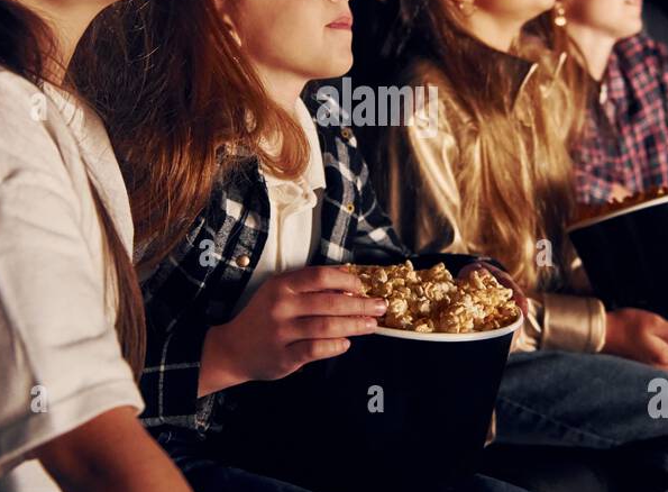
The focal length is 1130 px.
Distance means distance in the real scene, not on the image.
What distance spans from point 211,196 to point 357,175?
195 mm

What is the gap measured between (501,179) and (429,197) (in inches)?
3.6

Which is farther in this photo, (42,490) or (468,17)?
(468,17)

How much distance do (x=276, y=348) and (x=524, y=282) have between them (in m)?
0.40

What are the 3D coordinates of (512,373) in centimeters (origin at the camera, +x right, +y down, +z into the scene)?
(17, 12, 109)

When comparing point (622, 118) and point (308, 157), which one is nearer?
point (308, 157)

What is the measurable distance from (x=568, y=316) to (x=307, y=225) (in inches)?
12.0

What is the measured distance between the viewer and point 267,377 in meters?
0.77

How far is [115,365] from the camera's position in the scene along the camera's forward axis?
1.91ft

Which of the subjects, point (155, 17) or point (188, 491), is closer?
point (188, 491)

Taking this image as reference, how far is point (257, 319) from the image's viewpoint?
0.76 metres

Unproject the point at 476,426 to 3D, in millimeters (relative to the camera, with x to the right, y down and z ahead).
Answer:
(97, 122, 773)

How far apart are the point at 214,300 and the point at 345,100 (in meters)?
0.32

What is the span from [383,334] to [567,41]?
0.69m

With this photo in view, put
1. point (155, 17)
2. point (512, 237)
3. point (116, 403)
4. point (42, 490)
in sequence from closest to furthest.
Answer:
point (116, 403) < point (42, 490) < point (155, 17) < point (512, 237)

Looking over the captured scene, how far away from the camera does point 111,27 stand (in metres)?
0.79

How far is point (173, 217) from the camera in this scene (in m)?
0.78

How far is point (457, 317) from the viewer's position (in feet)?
2.48

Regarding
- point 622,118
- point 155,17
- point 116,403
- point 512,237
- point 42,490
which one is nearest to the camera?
point 116,403

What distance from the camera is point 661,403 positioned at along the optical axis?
105 cm

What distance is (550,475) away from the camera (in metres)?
0.95

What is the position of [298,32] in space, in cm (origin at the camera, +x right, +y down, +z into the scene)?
(-3, -16, 85)

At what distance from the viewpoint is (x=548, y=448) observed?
103 cm
